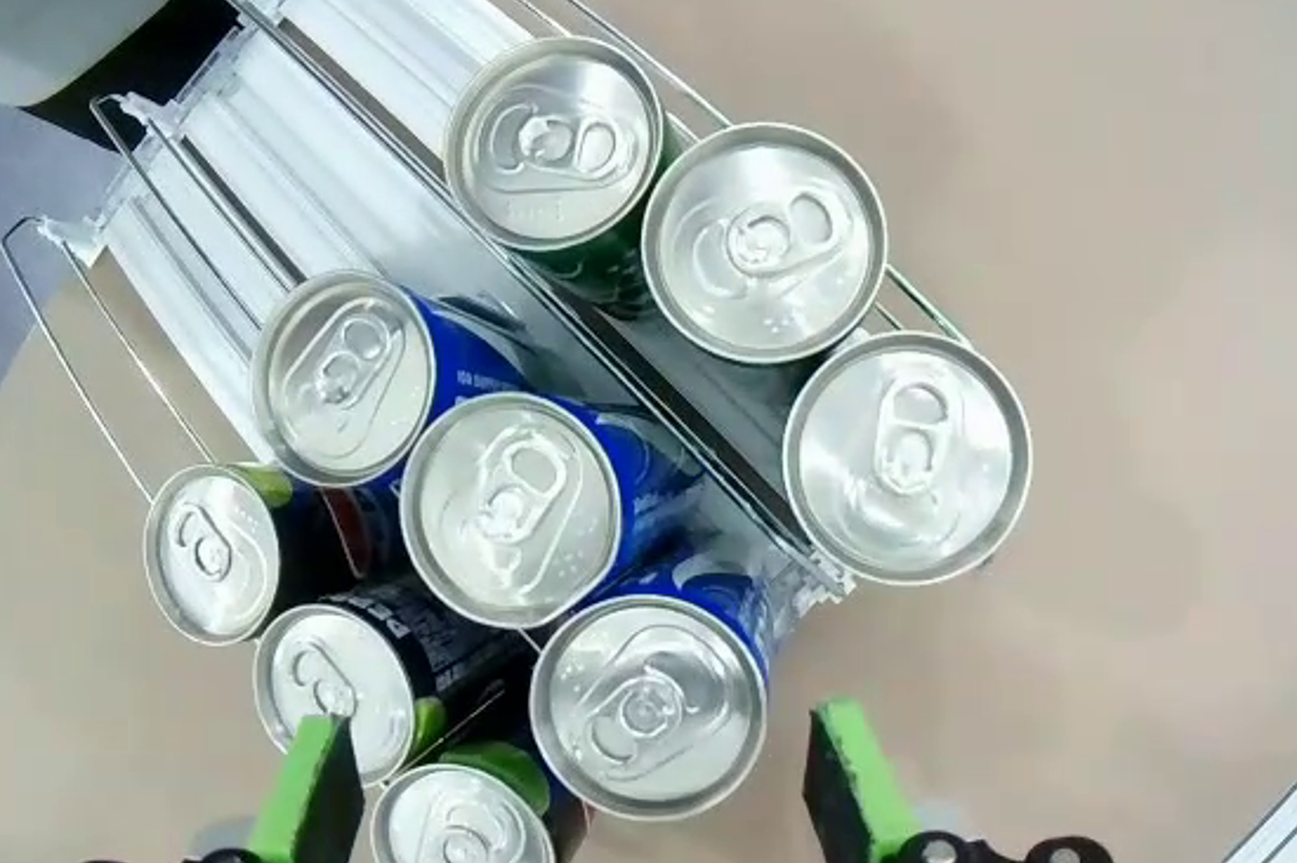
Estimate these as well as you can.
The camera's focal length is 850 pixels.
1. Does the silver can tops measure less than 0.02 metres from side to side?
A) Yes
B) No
B)
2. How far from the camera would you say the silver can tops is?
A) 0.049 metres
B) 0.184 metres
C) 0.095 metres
B)
